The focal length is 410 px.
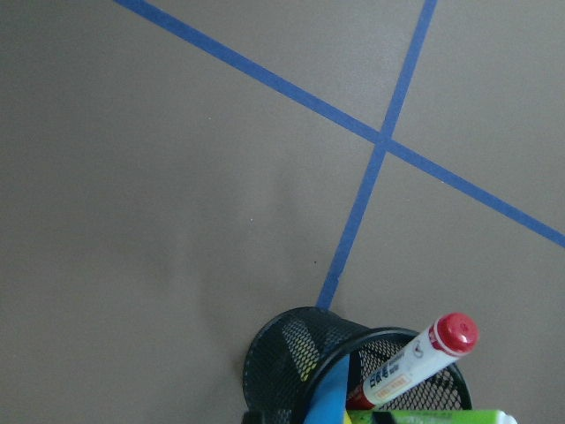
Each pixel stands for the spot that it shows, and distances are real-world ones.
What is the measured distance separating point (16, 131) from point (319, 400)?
0.683ft

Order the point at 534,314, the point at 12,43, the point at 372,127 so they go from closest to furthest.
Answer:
the point at 12,43 → the point at 372,127 → the point at 534,314

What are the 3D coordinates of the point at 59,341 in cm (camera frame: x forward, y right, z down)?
(22.0, -12.1, 7.1)

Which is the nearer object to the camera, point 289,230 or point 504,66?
point 289,230

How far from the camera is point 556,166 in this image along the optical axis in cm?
34.7

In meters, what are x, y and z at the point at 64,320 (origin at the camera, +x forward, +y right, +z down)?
(0.221, -0.119, 0.060)

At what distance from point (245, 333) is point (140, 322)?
0.205ft

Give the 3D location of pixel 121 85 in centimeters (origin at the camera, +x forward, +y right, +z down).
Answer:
(24.0, -9.5, -7.4)

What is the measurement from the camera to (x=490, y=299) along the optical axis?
1.032ft

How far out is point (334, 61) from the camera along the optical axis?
0.29 m

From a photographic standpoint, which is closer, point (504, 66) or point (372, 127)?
point (372, 127)

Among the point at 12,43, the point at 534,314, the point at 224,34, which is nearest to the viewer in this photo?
the point at 12,43

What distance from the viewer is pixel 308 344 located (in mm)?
209

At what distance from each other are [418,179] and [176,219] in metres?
0.18

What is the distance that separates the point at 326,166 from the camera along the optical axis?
10.95 inches

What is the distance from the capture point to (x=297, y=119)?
274mm

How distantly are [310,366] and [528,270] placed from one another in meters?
0.23

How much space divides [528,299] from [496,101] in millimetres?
163

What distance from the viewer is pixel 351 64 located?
0.955 feet

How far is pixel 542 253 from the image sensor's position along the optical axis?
0.34 meters

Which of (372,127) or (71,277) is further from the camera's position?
(372,127)

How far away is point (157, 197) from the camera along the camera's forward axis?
9.51 inches

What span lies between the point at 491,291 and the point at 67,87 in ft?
1.06
